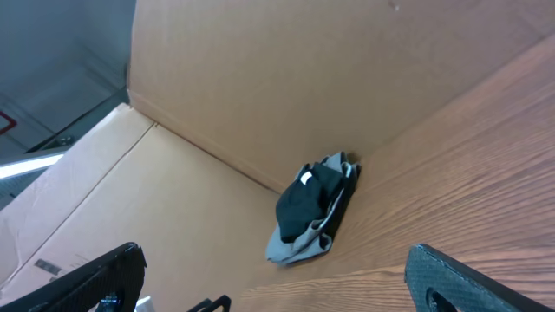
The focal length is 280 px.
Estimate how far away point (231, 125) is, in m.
0.944
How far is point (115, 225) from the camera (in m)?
0.969
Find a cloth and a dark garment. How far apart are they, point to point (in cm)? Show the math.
Cloth: pixel (310, 243), depth ≈ 63.9 cm
Dark garment: pixel (305, 199), depth ≈ 70.4 cm
Difference across the image ≈ 9.1 cm
Depth difference = 70.4 − 63.9 = 6.5 cm
Total distance = √(difference across the image² + depth difference²) = √(9.1² + 6.5²) = 11.2 cm
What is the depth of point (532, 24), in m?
0.444
